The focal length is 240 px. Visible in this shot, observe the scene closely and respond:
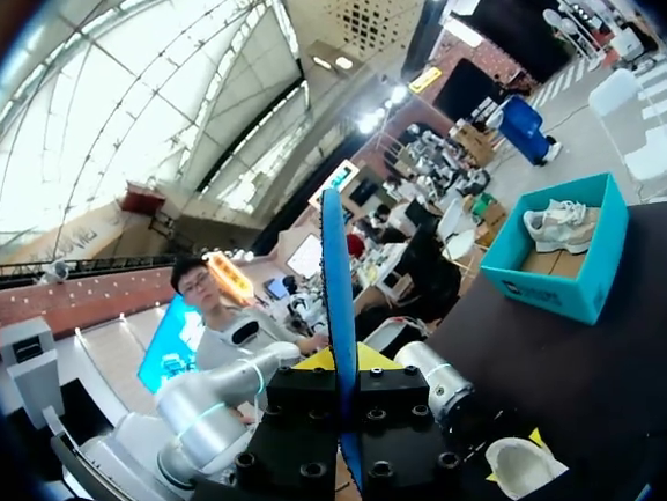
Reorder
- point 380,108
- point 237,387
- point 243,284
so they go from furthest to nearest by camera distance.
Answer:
point 380,108 → point 243,284 → point 237,387

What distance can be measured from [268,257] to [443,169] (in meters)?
5.728

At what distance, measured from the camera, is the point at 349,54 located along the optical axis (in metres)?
4.935

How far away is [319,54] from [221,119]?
3.041 meters

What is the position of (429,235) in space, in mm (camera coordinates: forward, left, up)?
(1742, -724, 116)

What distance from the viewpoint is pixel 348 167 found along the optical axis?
268.92 inches

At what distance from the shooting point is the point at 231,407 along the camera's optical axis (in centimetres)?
36.6

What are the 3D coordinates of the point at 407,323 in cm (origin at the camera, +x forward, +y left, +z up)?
(137.5, -44.3, -44.0)

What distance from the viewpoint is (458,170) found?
12.856 feet

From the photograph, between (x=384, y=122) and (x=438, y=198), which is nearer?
(x=438, y=198)

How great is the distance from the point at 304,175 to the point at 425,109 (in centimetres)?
420.8

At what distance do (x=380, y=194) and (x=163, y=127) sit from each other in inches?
226.57

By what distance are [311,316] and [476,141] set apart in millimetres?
4523

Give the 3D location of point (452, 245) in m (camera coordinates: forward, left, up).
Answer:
(2.032, -1.082, 0.045)

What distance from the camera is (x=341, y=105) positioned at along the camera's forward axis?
5.835 m

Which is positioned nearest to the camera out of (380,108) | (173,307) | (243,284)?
(173,307)

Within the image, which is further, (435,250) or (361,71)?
(361,71)

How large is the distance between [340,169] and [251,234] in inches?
138.04

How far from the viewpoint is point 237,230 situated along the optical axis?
23.514ft

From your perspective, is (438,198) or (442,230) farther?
(438,198)

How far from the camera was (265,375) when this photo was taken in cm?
53.6

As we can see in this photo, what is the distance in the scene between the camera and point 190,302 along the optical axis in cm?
88.5

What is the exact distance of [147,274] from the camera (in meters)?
3.156
